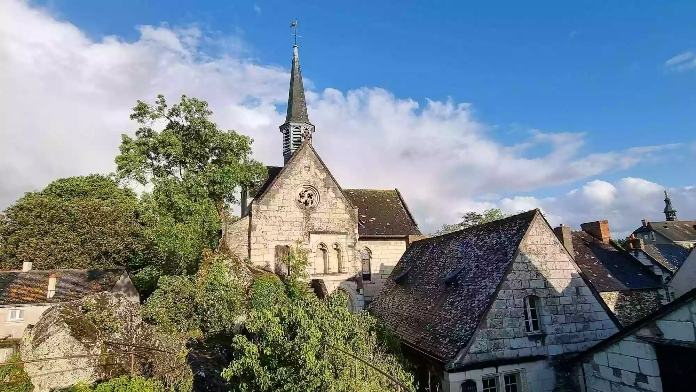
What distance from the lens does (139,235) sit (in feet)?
101

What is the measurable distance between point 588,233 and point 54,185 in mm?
46505

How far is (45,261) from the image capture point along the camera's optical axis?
26.7 meters

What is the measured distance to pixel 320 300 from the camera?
389 inches

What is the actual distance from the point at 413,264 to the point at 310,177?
344 inches

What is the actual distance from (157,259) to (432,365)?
27.5 meters

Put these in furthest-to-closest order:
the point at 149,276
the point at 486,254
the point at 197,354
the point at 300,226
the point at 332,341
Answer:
the point at 149,276
the point at 300,226
the point at 197,354
the point at 486,254
the point at 332,341

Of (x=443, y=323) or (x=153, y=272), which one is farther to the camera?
(x=153, y=272)

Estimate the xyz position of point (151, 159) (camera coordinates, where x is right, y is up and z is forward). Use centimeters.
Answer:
(-1294, 238, 2267)

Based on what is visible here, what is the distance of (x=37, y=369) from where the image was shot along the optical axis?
983 cm

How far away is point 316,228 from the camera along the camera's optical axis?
2158cm

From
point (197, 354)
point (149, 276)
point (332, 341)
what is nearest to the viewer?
point (332, 341)

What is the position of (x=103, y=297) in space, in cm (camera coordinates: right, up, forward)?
(-857, -354, 1206)

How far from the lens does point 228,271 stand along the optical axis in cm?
1730

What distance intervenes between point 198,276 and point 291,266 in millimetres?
4994

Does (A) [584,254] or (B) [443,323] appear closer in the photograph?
(B) [443,323]

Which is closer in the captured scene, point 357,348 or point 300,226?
point 357,348

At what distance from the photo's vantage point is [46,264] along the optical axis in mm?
26781

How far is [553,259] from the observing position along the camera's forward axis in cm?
1116

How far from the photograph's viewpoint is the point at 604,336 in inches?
440

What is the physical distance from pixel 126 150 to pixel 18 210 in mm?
15511

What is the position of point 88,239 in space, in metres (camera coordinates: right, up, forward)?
(-21.34, -3.55, 28.39)

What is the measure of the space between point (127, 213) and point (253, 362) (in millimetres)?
28902
